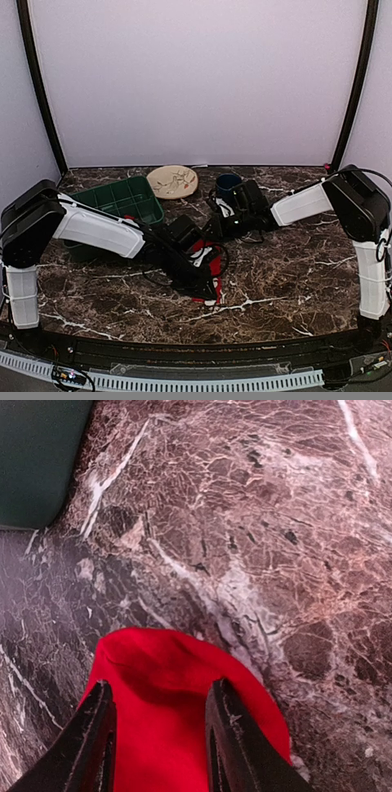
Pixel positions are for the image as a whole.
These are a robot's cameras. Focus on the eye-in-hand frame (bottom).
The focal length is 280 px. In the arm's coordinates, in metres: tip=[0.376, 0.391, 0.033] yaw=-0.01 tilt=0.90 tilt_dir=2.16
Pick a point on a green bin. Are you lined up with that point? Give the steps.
Green bin: pixel (5, 457)
Where the gripper would land, going straight down: (193, 685)
Gap right in the picture ~ -0.078 m
Gap up in the picture ~ 0.103 m
Picture right, in the arm's axes = (cos(yaw), sin(yaw)) = (cos(-0.01), sin(-0.01)) = (1.000, -0.010)
Picture up, in the arm's axes = (-sin(yaw), cos(yaw)) = (0.010, 1.000)
Move = gap right * picture right + gap up * picture up = -0.078 * (1.000, -0.010) + 0.103 * (0.010, 1.000) = (-0.077, 0.104) m
Goal = tip + move = (0.376, 0.391) + (-0.077, 0.104) = (0.299, 0.495) m
Distance to move = sqrt((-0.077)**2 + 0.104**2) = 0.129 m
Lined up (within 0.02 m)? 0.129 >= 0.02, so no
